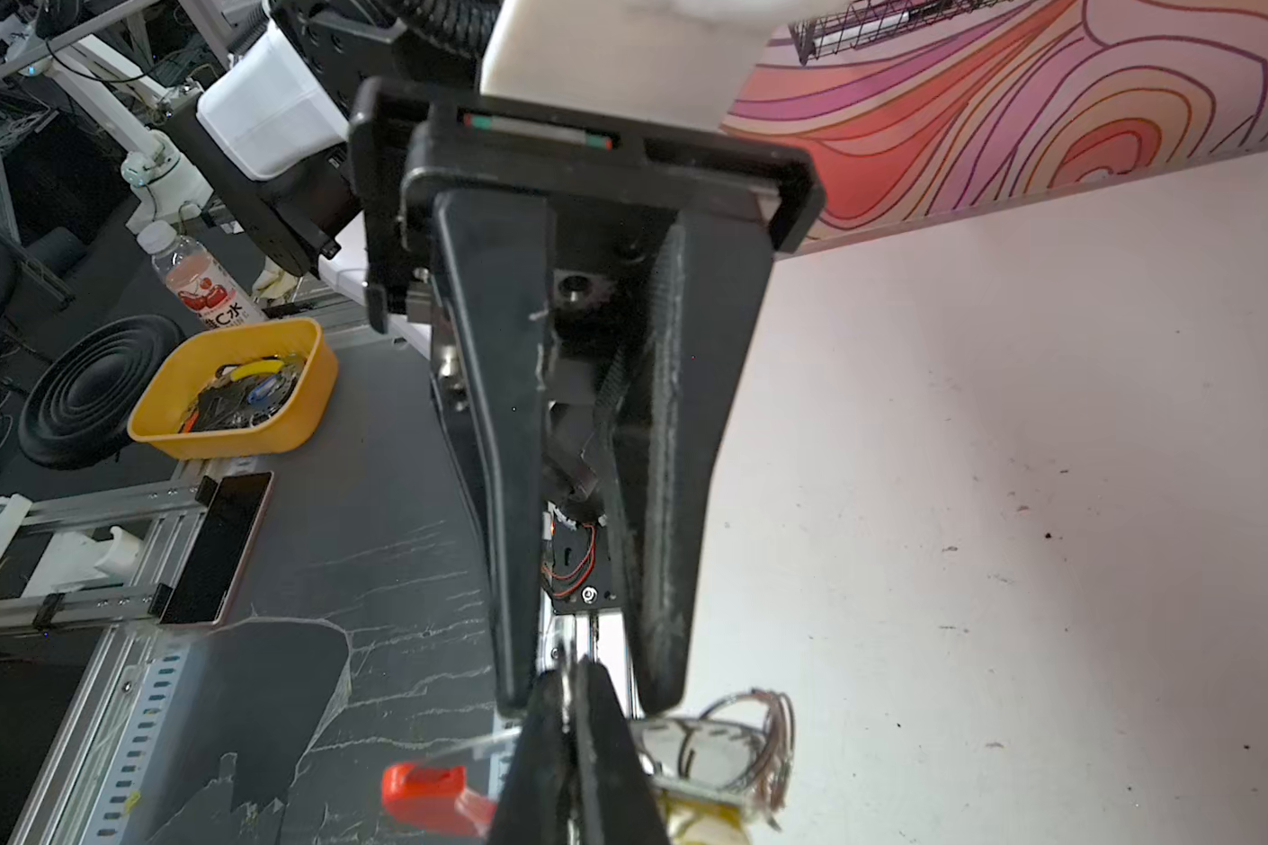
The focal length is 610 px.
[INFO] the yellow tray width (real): 0.257 m
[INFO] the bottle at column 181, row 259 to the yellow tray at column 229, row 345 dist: 0.117 m
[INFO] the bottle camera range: 0.773 m
